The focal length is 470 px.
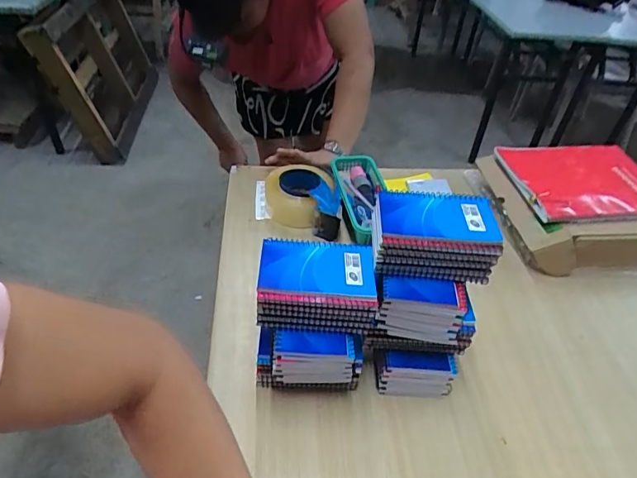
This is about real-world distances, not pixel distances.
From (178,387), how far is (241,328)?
37.9 centimetres

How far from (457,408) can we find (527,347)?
164 millimetres

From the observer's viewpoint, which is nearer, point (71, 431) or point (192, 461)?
point (192, 461)

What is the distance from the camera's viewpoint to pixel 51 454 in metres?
1.45

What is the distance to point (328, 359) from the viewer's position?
0.52 m

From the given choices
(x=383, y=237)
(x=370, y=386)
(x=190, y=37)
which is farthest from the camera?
(x=190, y=37)

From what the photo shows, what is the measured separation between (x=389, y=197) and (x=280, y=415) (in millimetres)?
309

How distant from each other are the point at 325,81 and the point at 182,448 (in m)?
1.47

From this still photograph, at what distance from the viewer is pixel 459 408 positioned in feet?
1.99

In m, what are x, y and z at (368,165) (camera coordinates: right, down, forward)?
(0.107, -0.155, 0.985)

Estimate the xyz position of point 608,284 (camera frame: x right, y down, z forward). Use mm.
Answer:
(513, 81, 825)

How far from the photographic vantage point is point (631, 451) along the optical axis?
1.945 ft

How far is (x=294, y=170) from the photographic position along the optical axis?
0.92 meters

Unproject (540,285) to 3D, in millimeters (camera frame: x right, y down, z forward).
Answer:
(381, 80, 799)

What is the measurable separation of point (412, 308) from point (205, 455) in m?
0.28

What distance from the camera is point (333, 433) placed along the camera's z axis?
0.58m

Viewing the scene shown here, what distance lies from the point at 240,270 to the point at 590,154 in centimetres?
78.4

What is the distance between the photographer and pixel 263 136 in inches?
74.25

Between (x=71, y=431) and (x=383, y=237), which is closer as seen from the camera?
(x=383, y=237)

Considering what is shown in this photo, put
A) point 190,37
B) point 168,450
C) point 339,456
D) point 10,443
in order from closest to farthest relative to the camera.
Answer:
point 168,450 < point 339,456 < point 190,37 < point 10,443

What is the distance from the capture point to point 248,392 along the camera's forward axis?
0.60 meters

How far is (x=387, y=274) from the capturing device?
1.756 ft

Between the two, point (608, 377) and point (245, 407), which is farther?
point (608, 377)
